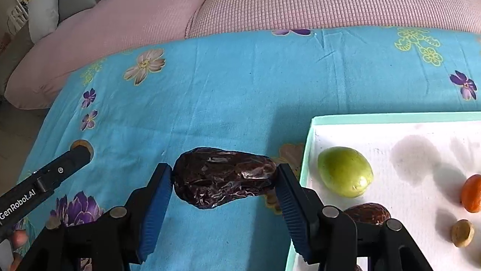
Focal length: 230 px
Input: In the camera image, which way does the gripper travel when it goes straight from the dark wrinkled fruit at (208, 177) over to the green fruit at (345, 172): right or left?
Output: Right.
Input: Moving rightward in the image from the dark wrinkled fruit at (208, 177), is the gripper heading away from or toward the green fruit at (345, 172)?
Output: Toward.
